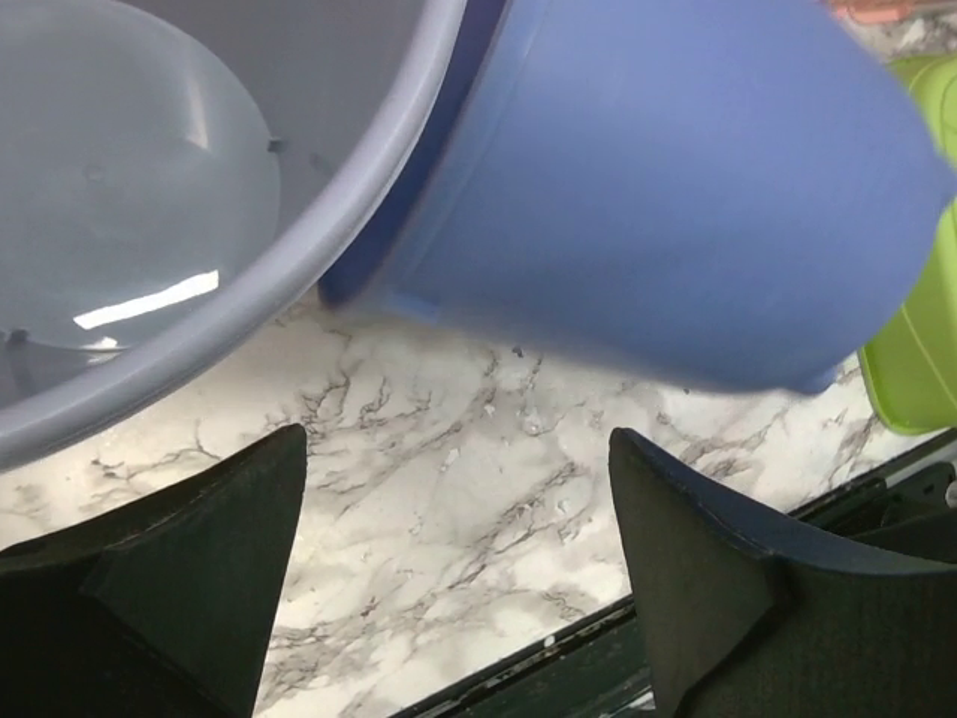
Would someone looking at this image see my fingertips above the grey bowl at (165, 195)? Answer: No.
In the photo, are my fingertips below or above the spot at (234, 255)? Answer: In the photo, the fingertips are below the spot at (234, 255).
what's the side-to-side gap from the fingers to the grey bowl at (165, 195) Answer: Probably 17.6 cm to the left.
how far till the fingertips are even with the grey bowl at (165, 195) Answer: 20.9 cm forward.
